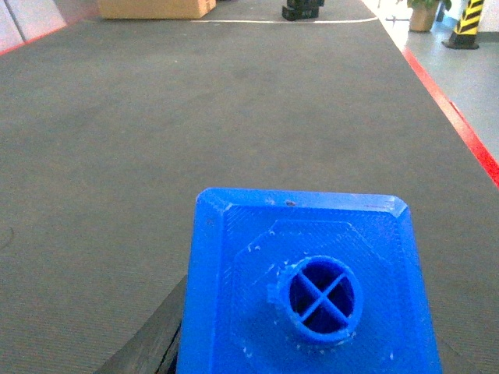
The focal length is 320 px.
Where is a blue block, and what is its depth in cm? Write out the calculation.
Pixel: (306, 284)
Opposite edges: (188, 281), (422, 281)
Span in pixels = 422 - 188 = 234 px
Real span ≈ 4.7 cm
Depth = focal length * real span / span in pixels = 320 * 4.7 / 234 = 6.4 cm
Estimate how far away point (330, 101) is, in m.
0.695
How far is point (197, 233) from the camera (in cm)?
6.5
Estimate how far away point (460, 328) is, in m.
0.292
